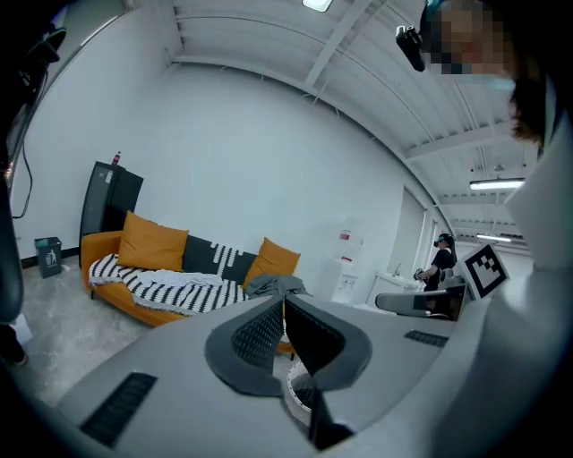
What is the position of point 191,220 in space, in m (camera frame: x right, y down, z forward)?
(-0.850, -0.084, 1.112)

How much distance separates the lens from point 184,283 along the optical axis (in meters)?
0.780

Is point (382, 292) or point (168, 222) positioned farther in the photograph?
point (382, 292)

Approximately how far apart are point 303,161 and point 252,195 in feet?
2.227

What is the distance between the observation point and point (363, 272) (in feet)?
5.500

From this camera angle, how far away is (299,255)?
1.314 m

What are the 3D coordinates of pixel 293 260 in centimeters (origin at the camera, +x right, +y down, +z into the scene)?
(9.6, 29.6, 125.3)

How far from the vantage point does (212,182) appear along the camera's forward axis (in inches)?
45.17

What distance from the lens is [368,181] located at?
162.3 centimetres

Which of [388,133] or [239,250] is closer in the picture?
[239,250]

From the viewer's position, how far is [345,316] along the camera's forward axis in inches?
2.69

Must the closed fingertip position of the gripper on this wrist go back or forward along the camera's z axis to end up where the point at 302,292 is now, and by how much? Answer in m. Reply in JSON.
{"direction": "forward", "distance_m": 0.837}

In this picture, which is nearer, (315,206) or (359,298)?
(315,206)

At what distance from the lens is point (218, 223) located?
118.3 centimetres

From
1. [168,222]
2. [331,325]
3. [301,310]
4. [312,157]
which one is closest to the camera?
[331,325]

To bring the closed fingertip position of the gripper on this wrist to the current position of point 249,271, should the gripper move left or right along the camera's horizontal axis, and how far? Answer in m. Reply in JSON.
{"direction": "left", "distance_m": 0.307}

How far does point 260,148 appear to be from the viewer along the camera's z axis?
124.4 cm

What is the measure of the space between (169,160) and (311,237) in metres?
1.666

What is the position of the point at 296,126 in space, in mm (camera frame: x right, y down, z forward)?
(159, -1186, 1327)

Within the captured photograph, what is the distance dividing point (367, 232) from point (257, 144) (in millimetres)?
1719

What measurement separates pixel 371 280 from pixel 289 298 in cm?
220.6

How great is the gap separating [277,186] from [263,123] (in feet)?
2.409

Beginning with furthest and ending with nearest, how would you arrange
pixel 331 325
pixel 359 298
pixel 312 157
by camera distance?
pixel 359 298, pixel 312 157, pixel 331 325

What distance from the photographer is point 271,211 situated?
130.7cm

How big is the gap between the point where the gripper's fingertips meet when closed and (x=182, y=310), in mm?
828

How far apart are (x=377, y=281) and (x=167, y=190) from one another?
2.828 m

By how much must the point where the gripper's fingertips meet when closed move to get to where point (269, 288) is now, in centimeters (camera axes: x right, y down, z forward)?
(-10.6, 39.0, 85.2)
